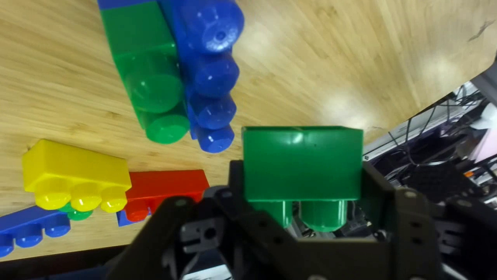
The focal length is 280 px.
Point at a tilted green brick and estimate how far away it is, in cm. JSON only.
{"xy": [303, 165], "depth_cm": 14.3}
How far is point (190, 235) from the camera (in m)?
0.11
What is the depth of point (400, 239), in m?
0.09
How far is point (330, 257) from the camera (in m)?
0.09
